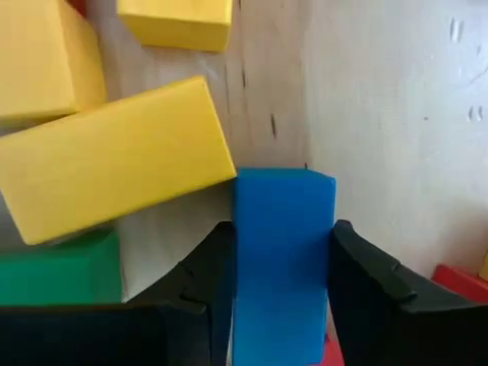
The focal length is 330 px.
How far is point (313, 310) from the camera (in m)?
0.096
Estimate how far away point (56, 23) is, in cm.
8.1
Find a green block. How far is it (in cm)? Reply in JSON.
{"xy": [64, 273], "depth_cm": 9.4}
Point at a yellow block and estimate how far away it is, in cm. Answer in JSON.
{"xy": [114, 159], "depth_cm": 8.9}
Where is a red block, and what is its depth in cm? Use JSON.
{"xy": [464, 284], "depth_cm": 12.3}
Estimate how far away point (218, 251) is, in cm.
8.1
